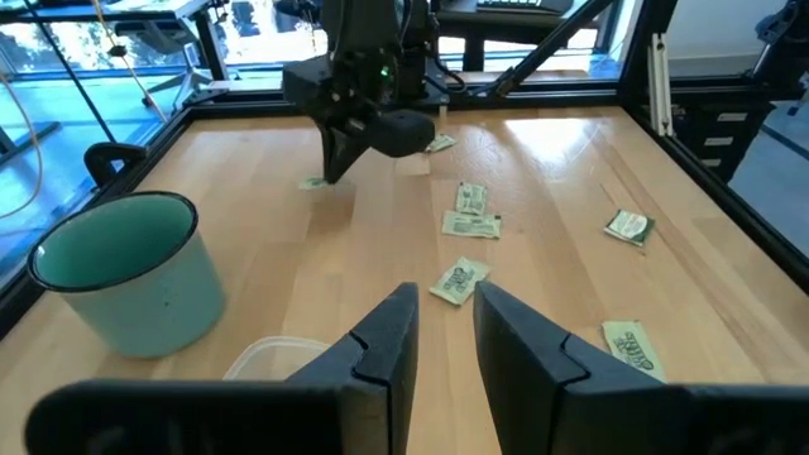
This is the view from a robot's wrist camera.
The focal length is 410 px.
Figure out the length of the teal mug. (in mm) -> 131 millimetres
